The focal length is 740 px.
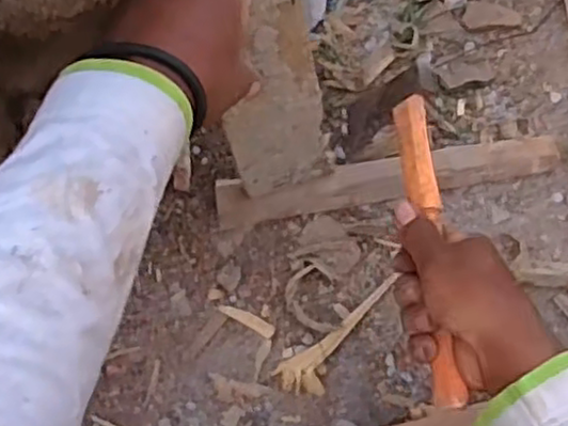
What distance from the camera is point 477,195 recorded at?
67.3cm

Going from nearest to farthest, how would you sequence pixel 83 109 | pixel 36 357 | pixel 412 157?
1. pixel 36 357
2. pixel 83 109
3. pixel 412 157

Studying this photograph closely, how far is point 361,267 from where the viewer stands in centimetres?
66.0

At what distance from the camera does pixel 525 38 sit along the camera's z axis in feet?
2.365

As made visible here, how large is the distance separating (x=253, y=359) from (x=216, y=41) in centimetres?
33.9

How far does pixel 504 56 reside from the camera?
0.710 metres

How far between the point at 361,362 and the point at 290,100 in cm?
25.6

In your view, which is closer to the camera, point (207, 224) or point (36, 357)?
point (36, 357)

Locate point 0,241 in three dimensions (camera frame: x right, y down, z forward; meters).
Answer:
(-0.106, 0.011, 0.280)

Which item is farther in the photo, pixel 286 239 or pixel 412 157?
pixel 286 239

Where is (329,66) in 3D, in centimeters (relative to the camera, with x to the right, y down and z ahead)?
(4.2, -13.6, 69.2)

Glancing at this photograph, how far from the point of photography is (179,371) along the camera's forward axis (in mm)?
651

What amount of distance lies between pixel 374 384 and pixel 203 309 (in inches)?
6.46

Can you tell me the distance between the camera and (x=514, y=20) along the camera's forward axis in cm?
72.5

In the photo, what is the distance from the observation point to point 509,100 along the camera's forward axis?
2.292 feet

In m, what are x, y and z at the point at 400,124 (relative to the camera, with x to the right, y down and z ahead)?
(0.089, -0.067, 0.560)

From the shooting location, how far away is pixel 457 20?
0.720m

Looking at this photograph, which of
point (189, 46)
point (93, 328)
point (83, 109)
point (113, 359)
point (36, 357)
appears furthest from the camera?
point (113, 359)

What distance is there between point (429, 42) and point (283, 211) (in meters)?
0.219

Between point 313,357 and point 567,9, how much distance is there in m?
0.427

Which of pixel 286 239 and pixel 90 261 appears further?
pixel 286 239

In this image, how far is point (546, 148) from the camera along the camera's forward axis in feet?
2.191

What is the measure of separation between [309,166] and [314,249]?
3.27 inches
